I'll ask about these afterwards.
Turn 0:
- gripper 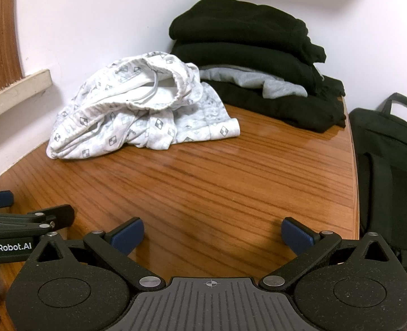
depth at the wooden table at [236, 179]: 20 cm.
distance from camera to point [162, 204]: 17 cm.
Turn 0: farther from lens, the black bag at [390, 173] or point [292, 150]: The black bag at [390, 173].
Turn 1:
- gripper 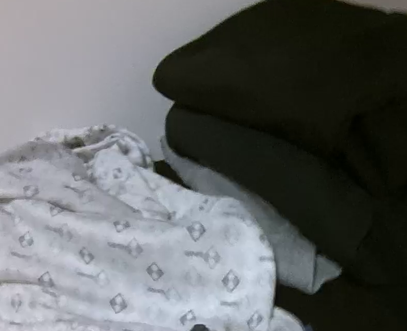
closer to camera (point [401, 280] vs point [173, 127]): Point [401, 280].
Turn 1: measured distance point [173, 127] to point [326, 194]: 21 cm.
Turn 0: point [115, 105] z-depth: 21 cm.
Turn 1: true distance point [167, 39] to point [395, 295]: 38 cm.
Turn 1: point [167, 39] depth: 46 cm.
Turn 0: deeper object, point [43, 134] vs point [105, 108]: Point [43, 134].
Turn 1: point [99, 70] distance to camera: 44 cm.
